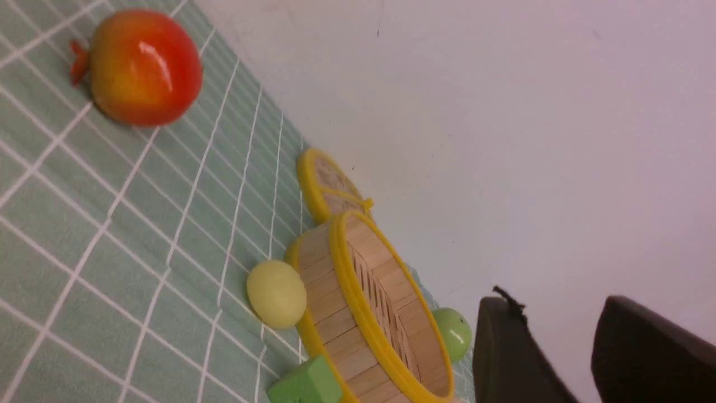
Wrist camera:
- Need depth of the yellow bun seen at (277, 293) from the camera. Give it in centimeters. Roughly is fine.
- About 38 centimeters from the camera.
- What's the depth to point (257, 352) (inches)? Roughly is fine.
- Depth: 14 inches.
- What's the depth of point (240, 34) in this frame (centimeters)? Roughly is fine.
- Maybe 70 centimeters.
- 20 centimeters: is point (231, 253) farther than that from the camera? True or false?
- true
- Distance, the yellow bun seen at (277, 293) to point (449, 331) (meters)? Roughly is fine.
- My estimate is 0.40 meters.
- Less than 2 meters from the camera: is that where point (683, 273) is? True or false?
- true
